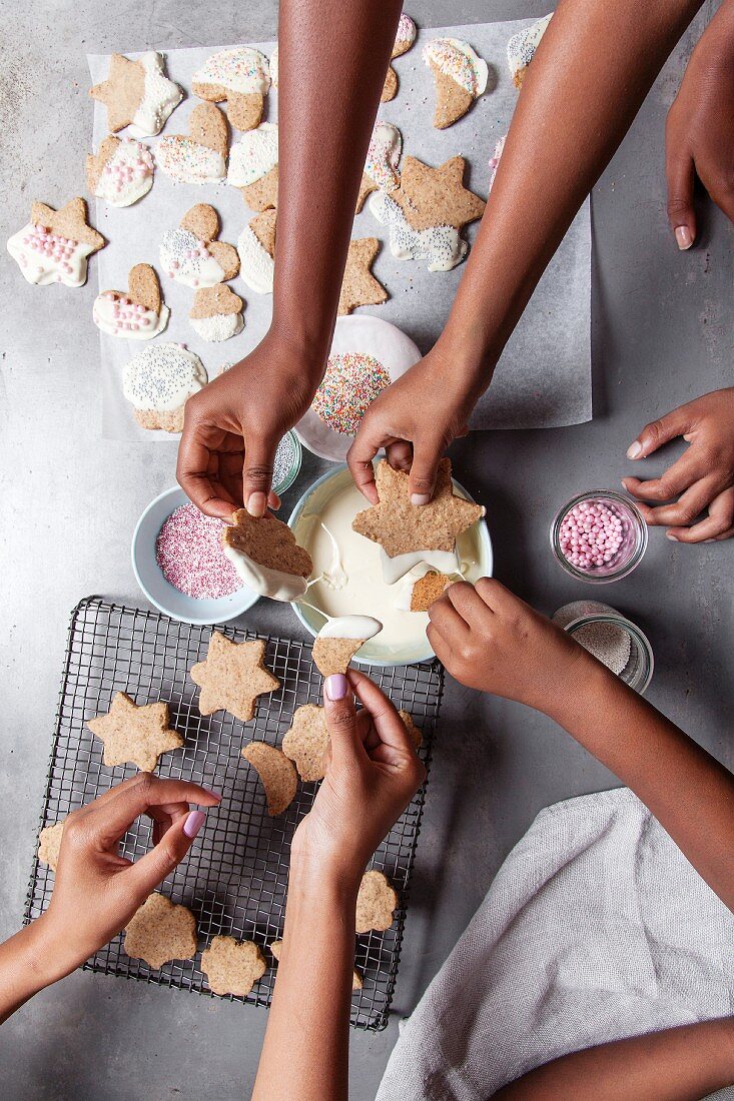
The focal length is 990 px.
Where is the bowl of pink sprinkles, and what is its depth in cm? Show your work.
Location: (186, 563)
Opposite edges: (149, 504), (223, 623)
Apparent size = sqrt((223 - 149)^2 + (623 - 504)^2) = 140 px
Actual size: about 10.7 cm
Distance = focal length * actual size / apparent size = 990 * 10.7 / 140 = 75.7 cm
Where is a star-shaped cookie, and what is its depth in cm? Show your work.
Location: (415, 517)
Opposite edges: (353, 517), (483, 513)
Apparent size = sqrt((483 - 353)^2 + (517 - 513)^2) = 130 px
Actual size: about 8.8 cm
Distance = focal length * actual size / apparent size = 990 * 8.8 / 130 = 67.0 cm
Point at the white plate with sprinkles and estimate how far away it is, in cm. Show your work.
Location: (353, 382)
Opposite edges: (313, 452), (388, 321)
Apparent size = sqrt((388 - 313)^2 + (452 - 321)^2) = 151 px
Actual size: about 11.4 cm
Distance = focal length * actual size / apparent size = 990 * 11.4 / 151 = 74.7 cm
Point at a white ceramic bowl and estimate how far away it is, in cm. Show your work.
Location: (374, 645)
Opposite edges: (323, 474), (425, 660)
Apparent size = sqrt((425 - 323)^2 + (660 - 474)^2) = 212 px
Actual size: about 15.3 cm
Distance = focal length * actual size / apparent size = 990 * 15.3 / 212 = 71.4 cm
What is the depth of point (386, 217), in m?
0.77
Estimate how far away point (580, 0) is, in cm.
54.1
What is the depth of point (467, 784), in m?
0.77
